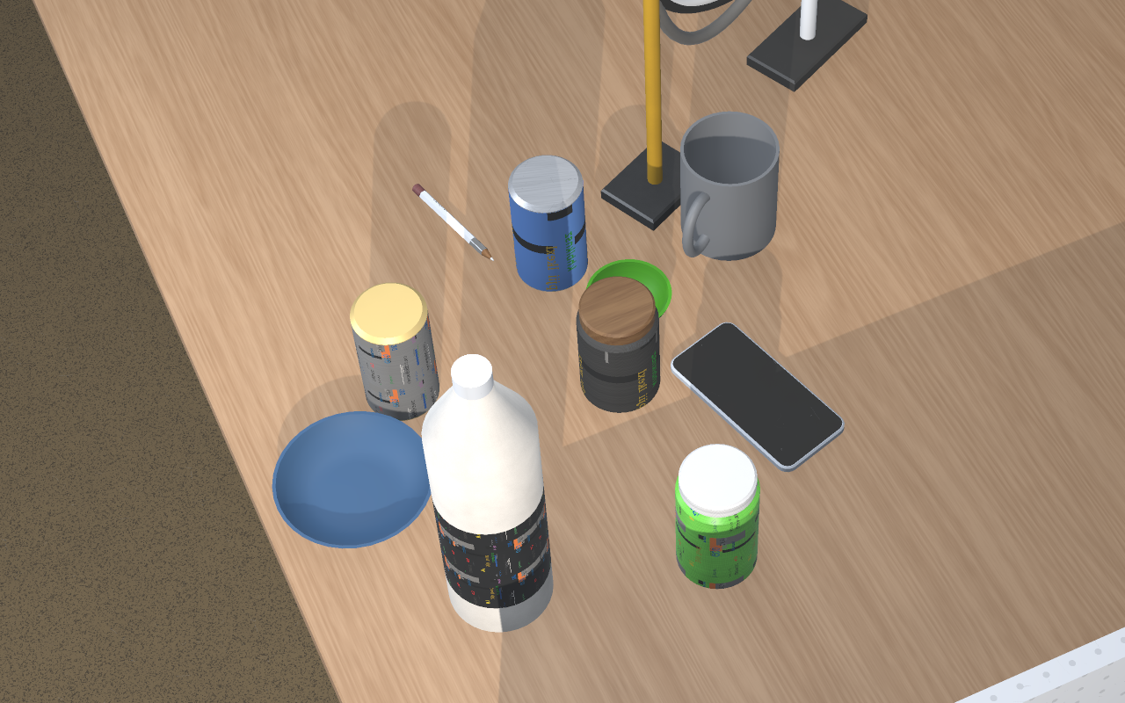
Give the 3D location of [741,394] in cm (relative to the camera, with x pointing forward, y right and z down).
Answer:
(200.4, 15.7, 3.7)

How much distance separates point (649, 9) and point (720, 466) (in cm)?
40.8

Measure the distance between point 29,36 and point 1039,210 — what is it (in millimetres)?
1855

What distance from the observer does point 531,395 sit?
202.4 centimetres

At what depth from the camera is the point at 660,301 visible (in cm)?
206.5

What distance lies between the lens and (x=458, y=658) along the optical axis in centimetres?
187.4

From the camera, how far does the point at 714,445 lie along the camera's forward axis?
1.833 m

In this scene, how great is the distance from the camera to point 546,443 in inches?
78.49

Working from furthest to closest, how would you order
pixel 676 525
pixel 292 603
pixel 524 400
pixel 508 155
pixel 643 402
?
pixel 292 603, pixel 508 155, pixel 643 402, pixel 676 525, pixel 524 400

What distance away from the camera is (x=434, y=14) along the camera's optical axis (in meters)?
2.302

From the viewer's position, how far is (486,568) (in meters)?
1.804

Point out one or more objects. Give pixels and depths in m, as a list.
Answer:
- can [548,222]: 2.004 m
- jar [717,516]: 1.806 m

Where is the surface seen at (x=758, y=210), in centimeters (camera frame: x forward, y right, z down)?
(205.4, 17.5, -12.7)

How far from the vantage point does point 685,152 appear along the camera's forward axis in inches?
81.38

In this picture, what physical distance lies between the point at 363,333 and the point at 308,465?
13.9 cm

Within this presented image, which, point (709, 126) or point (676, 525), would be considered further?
point (709, 126)

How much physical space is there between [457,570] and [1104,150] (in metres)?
0.772
